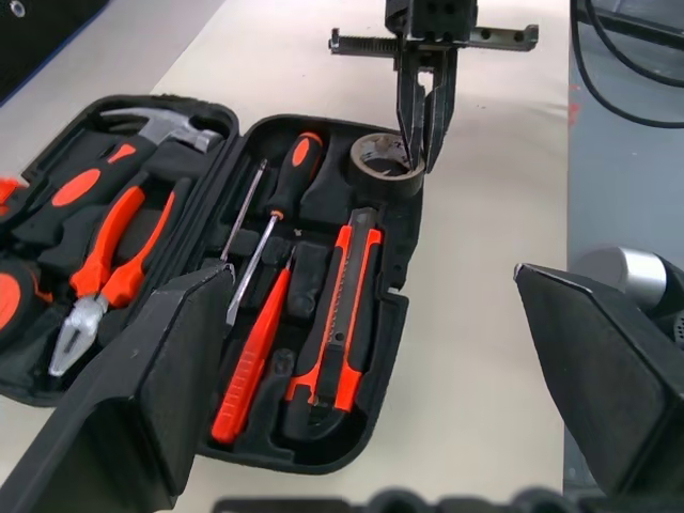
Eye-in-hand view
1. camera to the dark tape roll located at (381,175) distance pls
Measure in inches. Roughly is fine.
11 inches.
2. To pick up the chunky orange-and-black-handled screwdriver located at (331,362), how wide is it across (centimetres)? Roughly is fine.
3 centimetres.
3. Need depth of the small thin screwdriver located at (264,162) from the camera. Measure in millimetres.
317 millimetres.
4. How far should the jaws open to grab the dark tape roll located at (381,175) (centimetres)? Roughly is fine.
5 centimetres.
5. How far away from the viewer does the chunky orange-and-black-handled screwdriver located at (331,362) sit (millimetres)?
231 millimetres.
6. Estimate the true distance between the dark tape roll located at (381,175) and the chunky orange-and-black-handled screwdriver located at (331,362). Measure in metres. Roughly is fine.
0.13 metres.
